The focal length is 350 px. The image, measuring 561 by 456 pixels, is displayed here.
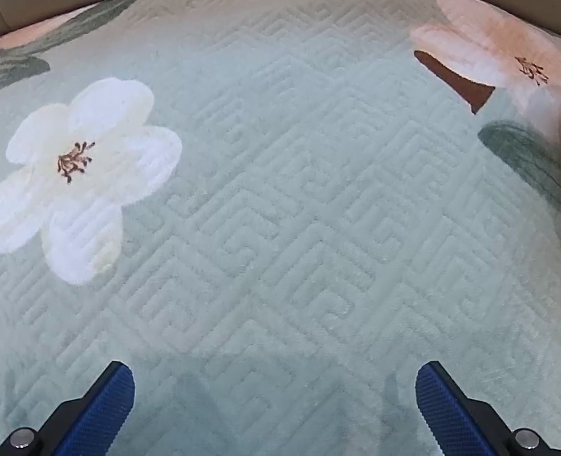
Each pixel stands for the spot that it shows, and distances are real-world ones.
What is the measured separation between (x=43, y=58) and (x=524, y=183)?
0.370 m

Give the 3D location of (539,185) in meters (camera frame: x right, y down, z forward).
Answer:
(0.165, -0.032, 0.181)

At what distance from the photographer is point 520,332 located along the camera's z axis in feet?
0.467

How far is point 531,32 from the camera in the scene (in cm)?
25.7

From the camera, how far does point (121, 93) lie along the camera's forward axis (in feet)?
0.660

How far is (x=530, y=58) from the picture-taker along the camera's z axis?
24.5 cm

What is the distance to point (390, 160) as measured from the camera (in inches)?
7.17

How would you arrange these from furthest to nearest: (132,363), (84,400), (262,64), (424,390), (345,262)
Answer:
(262,64), (345,262), (132,363), (424,390), (84,400)

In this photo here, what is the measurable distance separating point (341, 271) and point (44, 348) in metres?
0.145

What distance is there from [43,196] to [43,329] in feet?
0.252

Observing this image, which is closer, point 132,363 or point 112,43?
point 132,363

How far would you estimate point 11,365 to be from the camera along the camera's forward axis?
126mm

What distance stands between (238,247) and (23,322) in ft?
0.382

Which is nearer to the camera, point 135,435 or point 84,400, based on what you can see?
point 84,400

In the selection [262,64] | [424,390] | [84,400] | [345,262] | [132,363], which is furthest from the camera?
[262,64]

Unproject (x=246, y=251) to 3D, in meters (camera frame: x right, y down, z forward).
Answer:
(-0.015, 0.011, 0.157)

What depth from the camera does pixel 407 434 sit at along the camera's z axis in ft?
0.403

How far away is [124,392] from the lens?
3.93 inches

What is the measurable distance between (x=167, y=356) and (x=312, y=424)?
0.066m

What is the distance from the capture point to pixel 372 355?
138 mm

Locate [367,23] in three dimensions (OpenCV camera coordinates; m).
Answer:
(0.067, -0.160, 0.235)

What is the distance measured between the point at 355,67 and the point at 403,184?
94 millimetres

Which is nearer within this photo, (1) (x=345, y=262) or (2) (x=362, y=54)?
(1) (x=345, y=262)
